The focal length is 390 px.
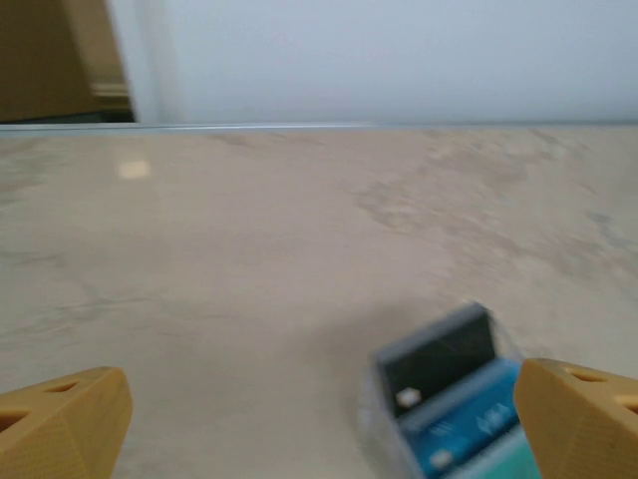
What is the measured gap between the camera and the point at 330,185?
0.443 m

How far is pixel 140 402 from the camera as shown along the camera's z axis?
0.259m

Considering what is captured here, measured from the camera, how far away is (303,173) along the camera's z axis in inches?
17.84

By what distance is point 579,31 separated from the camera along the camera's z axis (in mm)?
589

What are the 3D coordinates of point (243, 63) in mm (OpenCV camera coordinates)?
(-100, -243, 542)

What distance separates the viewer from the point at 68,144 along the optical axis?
451mm

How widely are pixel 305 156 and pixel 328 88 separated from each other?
0.172 meters

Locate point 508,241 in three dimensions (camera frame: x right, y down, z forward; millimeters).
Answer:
(203, 5, 404)

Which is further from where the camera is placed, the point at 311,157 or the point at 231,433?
the point at 311,157

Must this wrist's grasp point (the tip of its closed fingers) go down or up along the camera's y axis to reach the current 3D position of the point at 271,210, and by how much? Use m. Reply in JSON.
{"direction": "up", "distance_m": 0.062}

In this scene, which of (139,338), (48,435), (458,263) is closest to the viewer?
(48,435)

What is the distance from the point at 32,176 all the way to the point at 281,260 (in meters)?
0.286

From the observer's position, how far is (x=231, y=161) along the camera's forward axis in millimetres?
456

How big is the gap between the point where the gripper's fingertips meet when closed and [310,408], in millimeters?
194

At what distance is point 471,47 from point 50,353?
638mm

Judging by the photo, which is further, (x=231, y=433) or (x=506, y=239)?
(x=506, y=239)

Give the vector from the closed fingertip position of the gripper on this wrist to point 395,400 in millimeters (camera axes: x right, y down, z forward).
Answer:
(45, 59, 128)

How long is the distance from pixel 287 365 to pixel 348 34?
0.455 m

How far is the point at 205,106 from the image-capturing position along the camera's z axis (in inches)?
22.80

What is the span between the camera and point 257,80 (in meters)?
0.563

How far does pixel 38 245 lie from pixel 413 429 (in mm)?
343

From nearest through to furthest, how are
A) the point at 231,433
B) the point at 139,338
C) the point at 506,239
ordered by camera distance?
the point at 231,433, the point at 139,338, the point at 506,239

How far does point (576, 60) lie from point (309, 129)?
1.529ft

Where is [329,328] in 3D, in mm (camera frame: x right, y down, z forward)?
(12, 74, 313)

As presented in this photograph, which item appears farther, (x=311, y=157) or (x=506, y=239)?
(x=311, y=157)

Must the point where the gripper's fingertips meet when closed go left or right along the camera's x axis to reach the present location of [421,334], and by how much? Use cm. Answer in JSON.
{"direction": "right", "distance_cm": 6.3}

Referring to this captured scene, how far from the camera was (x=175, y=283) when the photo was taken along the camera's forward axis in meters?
0.329
